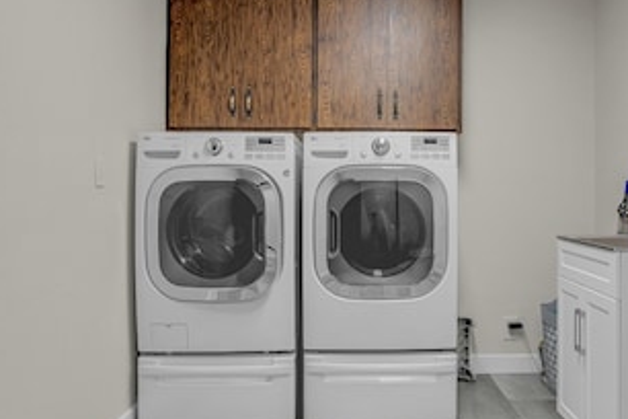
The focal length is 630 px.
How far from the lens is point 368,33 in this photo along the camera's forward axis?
3.29m

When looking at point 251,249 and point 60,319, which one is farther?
point 251,249

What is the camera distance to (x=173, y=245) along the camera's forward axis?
2.82 meters

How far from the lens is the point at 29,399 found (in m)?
2.01

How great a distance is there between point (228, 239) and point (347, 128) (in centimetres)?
91

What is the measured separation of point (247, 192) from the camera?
2.79 m

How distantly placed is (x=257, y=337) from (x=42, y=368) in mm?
933

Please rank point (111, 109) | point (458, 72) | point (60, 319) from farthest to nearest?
1. point (458, 72)
2. point (111, 109)
3. point (60, 319)

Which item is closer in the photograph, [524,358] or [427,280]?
[427,280]

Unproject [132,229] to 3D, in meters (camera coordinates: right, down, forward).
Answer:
(-0.77, 0.08, 2.86)

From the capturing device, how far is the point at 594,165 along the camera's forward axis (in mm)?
3536

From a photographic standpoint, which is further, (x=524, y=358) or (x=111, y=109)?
(x=524, y=358)

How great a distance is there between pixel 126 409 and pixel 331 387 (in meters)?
0.87

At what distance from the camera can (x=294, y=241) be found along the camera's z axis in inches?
111

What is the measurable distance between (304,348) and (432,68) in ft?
5.18

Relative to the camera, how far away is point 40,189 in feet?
6.80

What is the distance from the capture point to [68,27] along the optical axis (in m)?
2.26

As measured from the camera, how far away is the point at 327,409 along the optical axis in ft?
9.14

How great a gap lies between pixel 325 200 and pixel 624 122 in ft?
5.39

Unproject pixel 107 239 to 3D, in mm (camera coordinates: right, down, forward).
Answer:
(-802, 116, 2616)

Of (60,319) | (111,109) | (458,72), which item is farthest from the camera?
(458,72)

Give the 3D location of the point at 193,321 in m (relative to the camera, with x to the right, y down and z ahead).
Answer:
(-0.50, 0.48, 2.80)

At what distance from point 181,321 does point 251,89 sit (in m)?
1.23
